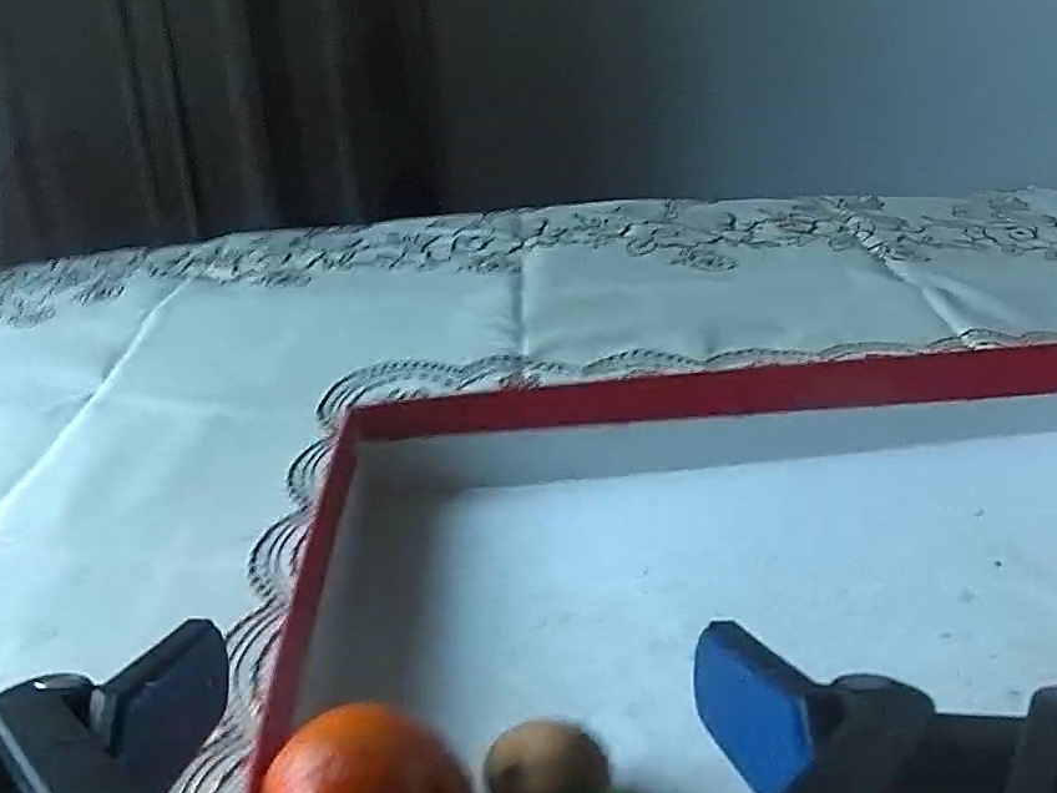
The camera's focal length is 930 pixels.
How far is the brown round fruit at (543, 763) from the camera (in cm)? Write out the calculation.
Physical size ≈ 2.4 cm
Edge pixels: (487, 785), (597, 744)
Apparent size = √((597 − 487)² + (785 − 744)²) = 117 px
Depth = focal length × physical size / apparent size = 930 × 2.4 / 117 = 19.1 cm
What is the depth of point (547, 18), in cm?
116.6
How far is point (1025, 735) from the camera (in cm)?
8.2
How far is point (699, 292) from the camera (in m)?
0.458
